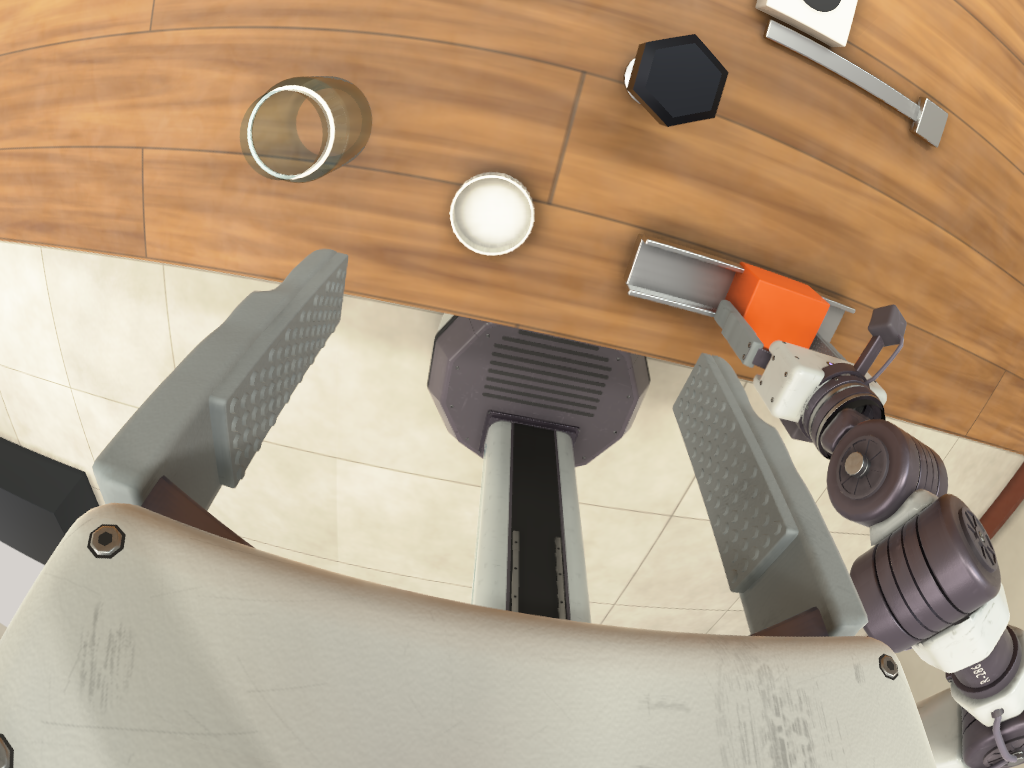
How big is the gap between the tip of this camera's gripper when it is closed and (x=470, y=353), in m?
0.99

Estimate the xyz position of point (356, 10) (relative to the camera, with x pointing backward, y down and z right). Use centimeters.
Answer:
(-35.8, -33.1, -13.8)

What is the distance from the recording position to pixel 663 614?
215.2 centimetres

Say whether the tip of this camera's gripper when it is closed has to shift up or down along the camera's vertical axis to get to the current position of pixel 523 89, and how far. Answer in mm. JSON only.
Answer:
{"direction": "up", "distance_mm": 245}

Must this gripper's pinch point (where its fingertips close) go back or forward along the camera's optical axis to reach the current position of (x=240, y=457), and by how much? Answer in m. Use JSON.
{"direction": "back", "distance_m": 0.060}

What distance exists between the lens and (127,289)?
1304 millimetres

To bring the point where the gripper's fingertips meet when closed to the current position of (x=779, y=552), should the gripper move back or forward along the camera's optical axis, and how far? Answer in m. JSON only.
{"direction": "back", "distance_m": 0.053}

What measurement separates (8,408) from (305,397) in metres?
1.74

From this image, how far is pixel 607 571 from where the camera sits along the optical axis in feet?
6.42

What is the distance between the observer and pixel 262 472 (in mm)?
1701

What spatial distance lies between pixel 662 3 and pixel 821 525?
451 mm

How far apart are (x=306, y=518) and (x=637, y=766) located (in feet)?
6.62

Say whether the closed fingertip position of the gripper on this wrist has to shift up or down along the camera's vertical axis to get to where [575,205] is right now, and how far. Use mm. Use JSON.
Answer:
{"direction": "up", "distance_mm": 153}

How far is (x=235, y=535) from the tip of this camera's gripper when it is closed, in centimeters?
10.0

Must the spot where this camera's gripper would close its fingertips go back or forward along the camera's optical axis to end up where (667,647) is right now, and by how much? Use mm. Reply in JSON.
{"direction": "back", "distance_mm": 98}

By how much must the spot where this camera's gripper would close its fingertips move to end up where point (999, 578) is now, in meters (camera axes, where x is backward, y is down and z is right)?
(-0.040, 0.126, 0.278)

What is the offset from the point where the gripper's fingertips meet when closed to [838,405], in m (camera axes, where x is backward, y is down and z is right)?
(-0.175, 0.029, 0.233)

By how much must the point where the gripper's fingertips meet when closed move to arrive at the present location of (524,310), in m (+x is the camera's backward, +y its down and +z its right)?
(-0.375, -0.061, 0.010)

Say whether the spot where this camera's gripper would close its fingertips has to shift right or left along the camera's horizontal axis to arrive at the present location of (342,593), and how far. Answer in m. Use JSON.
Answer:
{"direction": "left", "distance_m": 0.019}

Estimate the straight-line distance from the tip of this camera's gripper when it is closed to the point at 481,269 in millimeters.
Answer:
367
